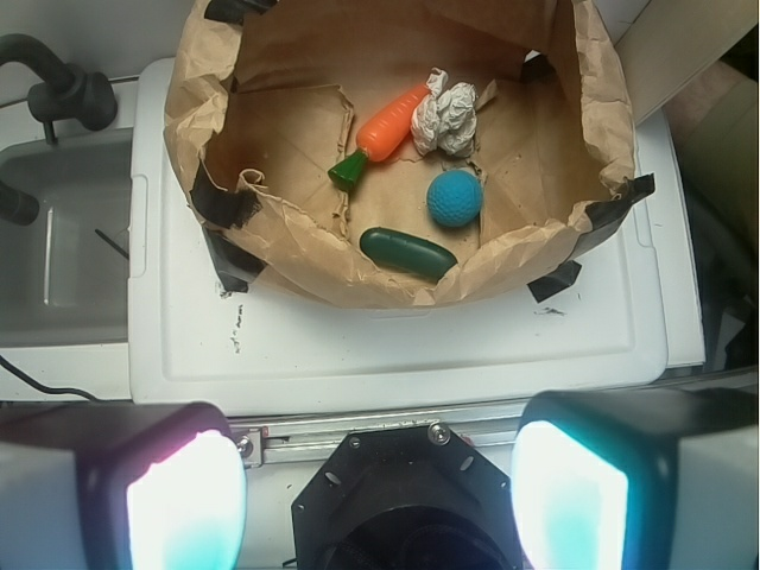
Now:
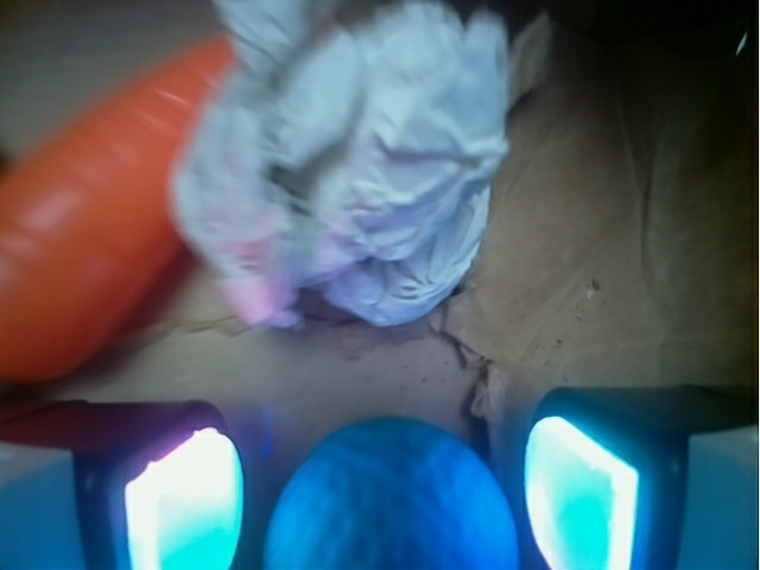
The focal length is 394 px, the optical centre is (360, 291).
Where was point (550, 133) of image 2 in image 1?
[504, 110]
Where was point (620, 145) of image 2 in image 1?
[528, 113]
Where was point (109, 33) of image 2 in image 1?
[382, 84]
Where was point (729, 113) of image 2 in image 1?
[561, 100]
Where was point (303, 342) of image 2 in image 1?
[432, 165]
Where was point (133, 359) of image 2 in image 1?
[389, 165]
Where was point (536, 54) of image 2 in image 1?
[493, 89]
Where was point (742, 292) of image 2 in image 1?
[568, 154]
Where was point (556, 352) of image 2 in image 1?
[505, 173]
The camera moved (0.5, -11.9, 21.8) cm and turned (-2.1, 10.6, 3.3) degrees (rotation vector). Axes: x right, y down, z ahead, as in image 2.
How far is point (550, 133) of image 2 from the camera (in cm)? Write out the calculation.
Same point in image 1: (504, 110)
Lens distortion: small
Corrected for the turn = (504, 110) rotated by (2.1, -10.6, -3.3) degrees = (417, 95)
Disparity in x = 417 - 550 = -133 px
Pixels from centre = 417 - 360 = 57 px
Depth = (focal length × move right - pixels from centre × move ahead) / disparity = (394 × 0.5 - 57 × 21.8) / (-133) = (197 - 1242.6) / (-133) = -1045.6 / (-133) = 7.9 cm
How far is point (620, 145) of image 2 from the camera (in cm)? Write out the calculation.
Same point in image 1: (528, 113)
Lens distortion: too large to triangulate
Estimated depth ≈ 8.6 cm
